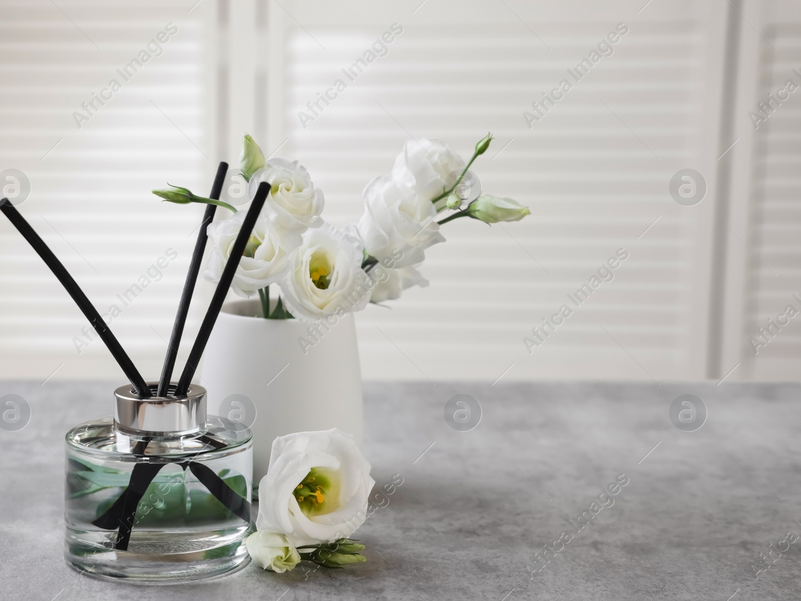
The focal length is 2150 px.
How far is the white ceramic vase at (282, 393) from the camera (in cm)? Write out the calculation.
Endpoints: (256, 299), (256, 485)
Physical size ≈ 8.5 cm
Size in pixels = 485 − 299 = 186 px
Depth = focal length × physical size ÷ size in pixels = 2150 × 8.5 ÷ 186 = 98.3 cm
